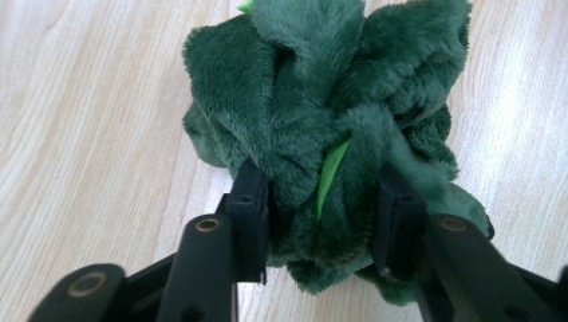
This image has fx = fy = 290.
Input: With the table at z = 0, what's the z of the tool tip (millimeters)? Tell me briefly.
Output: The tips are 47 millimeters up.
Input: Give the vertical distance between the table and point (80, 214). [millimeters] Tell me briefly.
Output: Its height is 0 millimeters.
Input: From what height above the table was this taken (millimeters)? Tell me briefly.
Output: The camera is at 161 millimeters.
